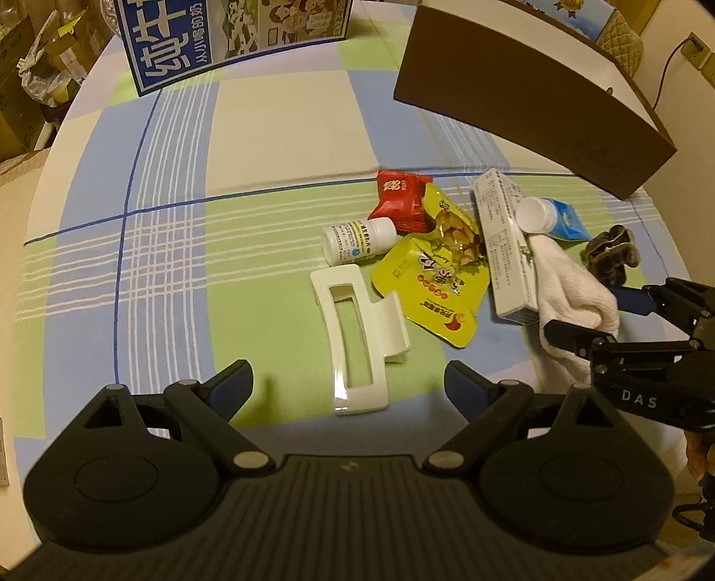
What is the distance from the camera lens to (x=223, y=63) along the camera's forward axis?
1.018 feet

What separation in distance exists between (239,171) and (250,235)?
0.212 ft

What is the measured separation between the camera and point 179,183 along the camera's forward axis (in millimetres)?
243

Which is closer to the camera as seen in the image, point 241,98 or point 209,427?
point 209,427

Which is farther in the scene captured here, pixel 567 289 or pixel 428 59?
pixel 428 59

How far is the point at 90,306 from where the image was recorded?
0.627 feet

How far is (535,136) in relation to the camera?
30.6 cm

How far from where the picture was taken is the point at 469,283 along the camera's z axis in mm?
236

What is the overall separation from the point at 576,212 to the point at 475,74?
0.598 ft

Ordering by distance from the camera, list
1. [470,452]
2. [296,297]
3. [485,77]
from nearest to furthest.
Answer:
[470,452]
[296,297]
[485,77]

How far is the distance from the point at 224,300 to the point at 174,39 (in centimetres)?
28.9

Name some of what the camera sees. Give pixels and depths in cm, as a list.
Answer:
- red packet (400,201): 23.9 cm
- white carton (505,250): 22.5 cm
- yellow snack pouch (429,286): 23.1 cm
- white pill bottle (358,239): 21.6 cm

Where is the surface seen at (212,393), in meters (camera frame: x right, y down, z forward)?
(-0.046, 0.036, 0.100)

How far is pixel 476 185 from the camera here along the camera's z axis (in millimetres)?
267

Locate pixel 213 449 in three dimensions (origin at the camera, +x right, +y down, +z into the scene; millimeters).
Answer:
(-30, 36, 63)

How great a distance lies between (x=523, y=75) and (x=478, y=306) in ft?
0.757

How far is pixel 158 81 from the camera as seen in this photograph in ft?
0.914

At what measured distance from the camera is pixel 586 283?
180mm
